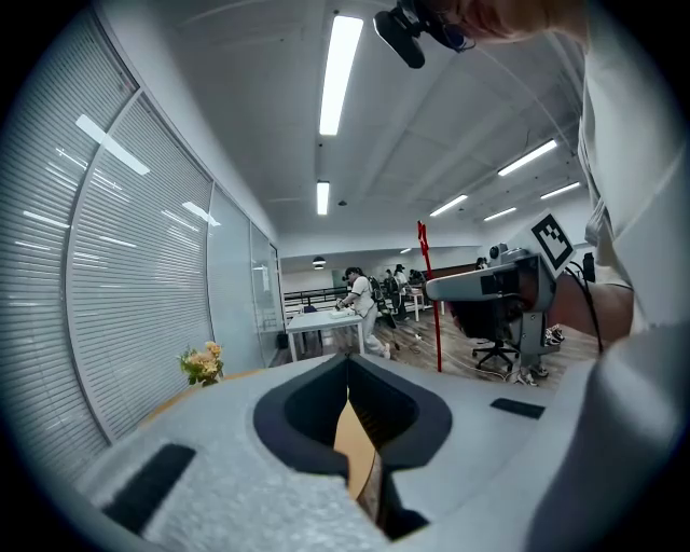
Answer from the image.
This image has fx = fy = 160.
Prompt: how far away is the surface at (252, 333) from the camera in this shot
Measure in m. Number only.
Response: 2.022

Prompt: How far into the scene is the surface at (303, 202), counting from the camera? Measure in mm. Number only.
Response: 3709

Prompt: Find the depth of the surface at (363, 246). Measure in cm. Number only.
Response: 470.3

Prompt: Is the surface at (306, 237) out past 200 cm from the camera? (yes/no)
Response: Yes

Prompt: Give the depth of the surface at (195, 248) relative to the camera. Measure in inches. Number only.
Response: 40.1

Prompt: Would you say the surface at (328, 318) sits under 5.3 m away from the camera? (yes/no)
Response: Yes

